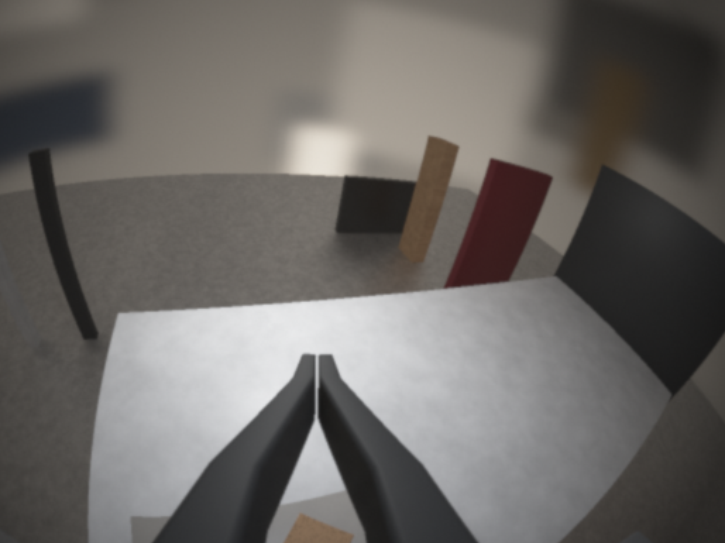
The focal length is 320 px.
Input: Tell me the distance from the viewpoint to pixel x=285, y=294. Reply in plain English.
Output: From the lens, pixel x=285, y=294 is about 2.182 metres away.
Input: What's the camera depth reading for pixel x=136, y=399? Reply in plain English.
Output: From the viewpoint of this photo, pixel x=136, y=399 is 0.416 metres away.
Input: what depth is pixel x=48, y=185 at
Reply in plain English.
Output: The distance from the camera to pixel x=48, y=185 comes out to 0.873 metres.
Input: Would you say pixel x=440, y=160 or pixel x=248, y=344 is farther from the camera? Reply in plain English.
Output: Out of pixel x=440, y=160 and pixel x=248, y=344, the one further from the camera is pixel x=440, y=160.
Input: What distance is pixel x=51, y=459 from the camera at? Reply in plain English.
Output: Along the camera's viewing axis, pixel x=51, y=459 is 0.752 metres out.
